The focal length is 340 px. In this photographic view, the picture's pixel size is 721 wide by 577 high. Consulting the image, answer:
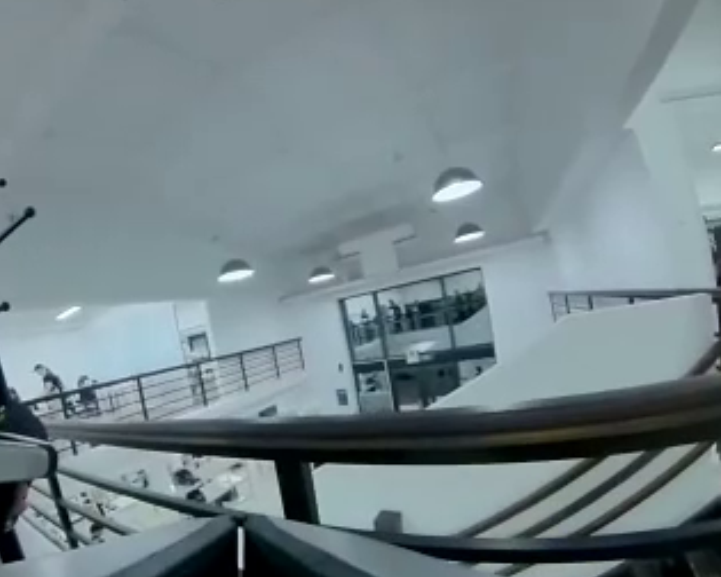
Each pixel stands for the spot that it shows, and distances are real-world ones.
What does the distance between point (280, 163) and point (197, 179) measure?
113.7 centimetres

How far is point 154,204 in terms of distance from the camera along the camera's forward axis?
4377 millimetres

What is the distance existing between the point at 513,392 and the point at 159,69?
346.5 centimetres

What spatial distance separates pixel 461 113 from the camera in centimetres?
437.0

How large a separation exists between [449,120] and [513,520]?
14.380ft

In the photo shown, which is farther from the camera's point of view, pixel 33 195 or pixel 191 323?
pixel 191 323

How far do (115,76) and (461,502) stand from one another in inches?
156.89

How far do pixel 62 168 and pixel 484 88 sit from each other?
15.785ft

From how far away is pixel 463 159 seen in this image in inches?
217.89

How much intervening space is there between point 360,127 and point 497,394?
361.2 centimetres

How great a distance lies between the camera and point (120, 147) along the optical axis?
3038mm

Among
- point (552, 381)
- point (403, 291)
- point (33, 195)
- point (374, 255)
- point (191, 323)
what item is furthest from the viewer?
point (403, 291)

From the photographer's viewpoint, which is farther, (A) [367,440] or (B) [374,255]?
(B) [374,255]

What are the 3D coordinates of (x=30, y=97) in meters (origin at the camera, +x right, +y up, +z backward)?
(-2.530, 1.799, -1.880)

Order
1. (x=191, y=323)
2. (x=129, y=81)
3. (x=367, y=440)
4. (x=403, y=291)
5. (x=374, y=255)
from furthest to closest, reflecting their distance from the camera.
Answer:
(x=403, y=291) > (x=374, y=255) > (x=191, y=323) > (x=129, y=81) > (x=367, y=440)

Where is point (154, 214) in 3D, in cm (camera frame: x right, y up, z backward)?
(-291.9, 120.9, -443.7)

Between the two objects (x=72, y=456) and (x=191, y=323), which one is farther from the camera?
(x=191, y=323)

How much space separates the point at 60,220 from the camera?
315.2cm

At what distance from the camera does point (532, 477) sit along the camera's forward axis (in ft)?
5.542

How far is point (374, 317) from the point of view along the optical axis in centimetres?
772.9

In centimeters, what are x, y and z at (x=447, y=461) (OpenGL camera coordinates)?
(13.9, -24.4, -48.2)

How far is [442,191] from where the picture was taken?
365.9cm

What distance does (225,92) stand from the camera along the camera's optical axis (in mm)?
3024
